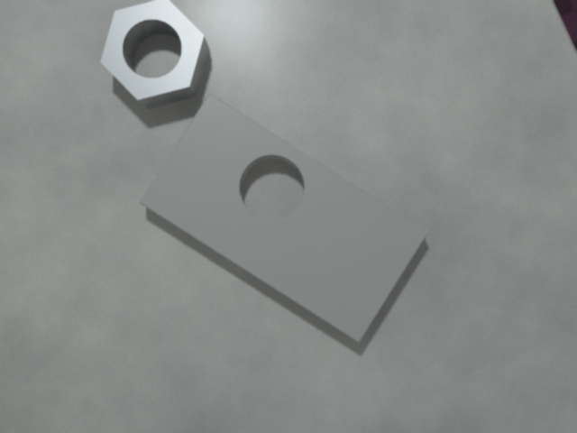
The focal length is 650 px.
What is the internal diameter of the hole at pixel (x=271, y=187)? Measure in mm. 28
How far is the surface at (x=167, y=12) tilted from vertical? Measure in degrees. 90
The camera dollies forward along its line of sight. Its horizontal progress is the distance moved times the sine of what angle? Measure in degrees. 2
